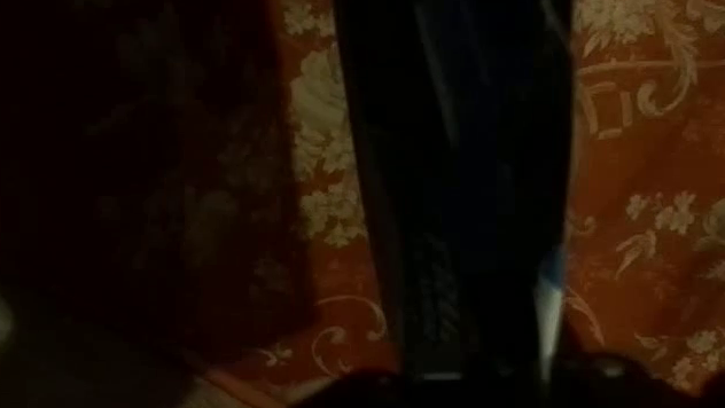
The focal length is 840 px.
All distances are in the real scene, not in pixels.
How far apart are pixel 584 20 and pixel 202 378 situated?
0.862ft

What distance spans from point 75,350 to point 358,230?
0.15 metres

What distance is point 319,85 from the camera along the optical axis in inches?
15.67

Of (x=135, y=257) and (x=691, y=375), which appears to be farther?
(x=691, y=375)

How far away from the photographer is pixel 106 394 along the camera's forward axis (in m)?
0.43

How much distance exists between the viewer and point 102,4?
36.8cm

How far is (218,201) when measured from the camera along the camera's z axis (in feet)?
1.34

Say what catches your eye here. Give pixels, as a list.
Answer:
- box (469, 85)

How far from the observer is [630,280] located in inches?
18.14

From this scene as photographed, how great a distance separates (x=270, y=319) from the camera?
433 millimetres

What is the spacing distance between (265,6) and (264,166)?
0.08m

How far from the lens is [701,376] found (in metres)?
0.49

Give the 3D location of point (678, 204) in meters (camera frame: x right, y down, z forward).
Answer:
(0.168, 0.001, 0.449)

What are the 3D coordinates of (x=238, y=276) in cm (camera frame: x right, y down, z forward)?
(-6.3, 3.7, 42.3)

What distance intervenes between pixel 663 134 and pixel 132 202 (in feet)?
0.88

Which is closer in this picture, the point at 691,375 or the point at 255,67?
the point at 255,67

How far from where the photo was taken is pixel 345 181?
0.42 meters
